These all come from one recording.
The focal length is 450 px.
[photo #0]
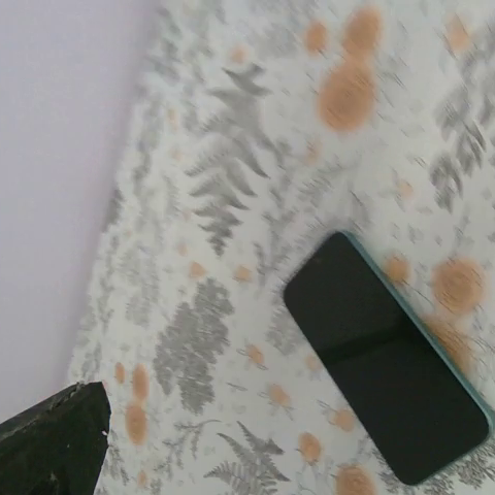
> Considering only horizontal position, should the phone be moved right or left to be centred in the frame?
left
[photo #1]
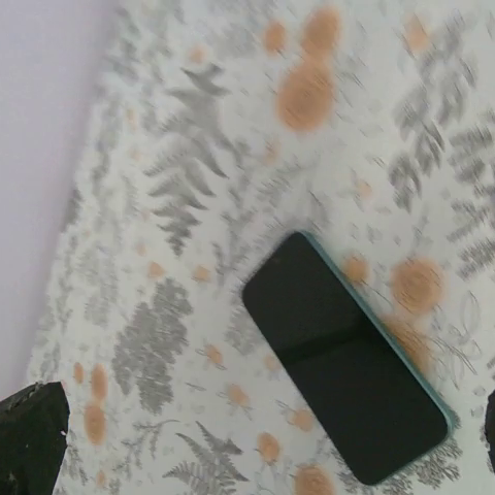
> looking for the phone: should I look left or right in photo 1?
right
